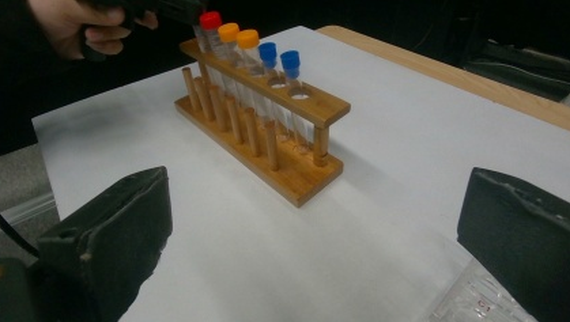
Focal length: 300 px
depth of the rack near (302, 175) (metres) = 0.292
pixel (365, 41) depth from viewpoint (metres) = 0.601
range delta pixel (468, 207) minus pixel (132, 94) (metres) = -0.375
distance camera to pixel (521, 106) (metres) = 0.417
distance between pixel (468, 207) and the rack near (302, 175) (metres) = 0.214
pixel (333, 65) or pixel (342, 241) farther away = pixel (333, 65)
